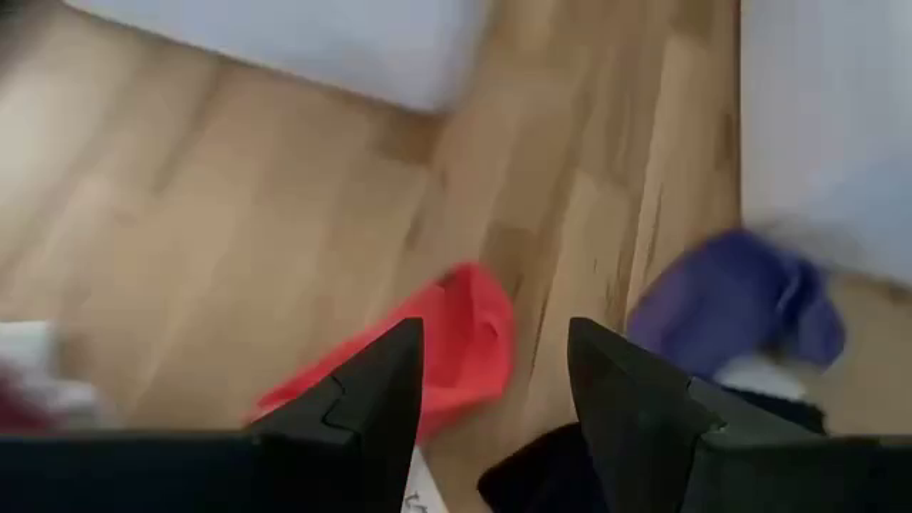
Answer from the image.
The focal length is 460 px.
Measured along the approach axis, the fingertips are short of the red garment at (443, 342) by 10.4 cm.
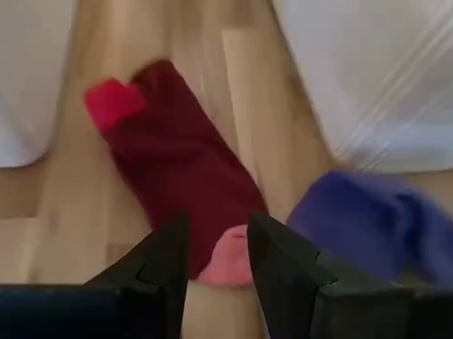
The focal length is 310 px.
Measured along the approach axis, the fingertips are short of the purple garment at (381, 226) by 4.5 cm.
